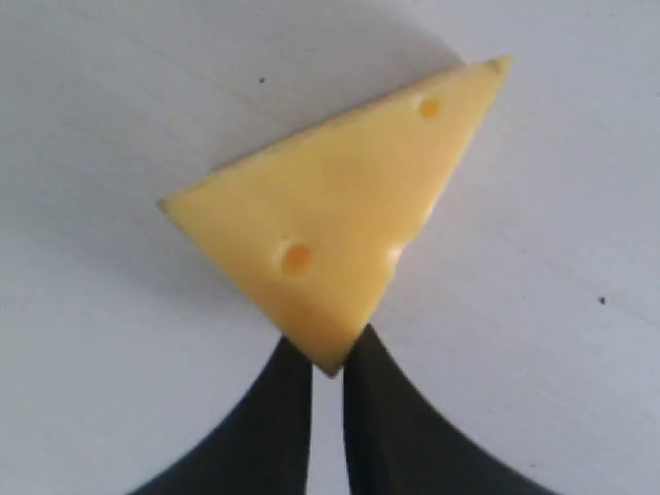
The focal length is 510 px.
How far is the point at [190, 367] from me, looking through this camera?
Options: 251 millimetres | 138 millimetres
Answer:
138 millimetres
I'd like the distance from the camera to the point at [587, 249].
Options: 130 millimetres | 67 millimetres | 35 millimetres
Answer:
130 millimetres
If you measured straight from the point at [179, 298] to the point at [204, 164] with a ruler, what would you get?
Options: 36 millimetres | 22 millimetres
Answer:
36 millimetres
